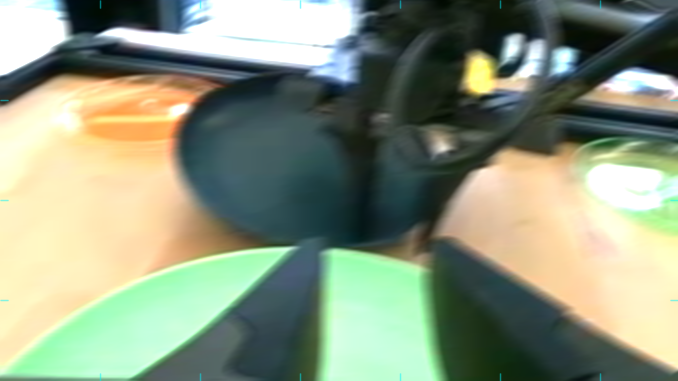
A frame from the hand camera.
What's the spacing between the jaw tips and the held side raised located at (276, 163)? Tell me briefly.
Straight-line range from the fingertips to the held side raised located at (276, 163): 342 mm.
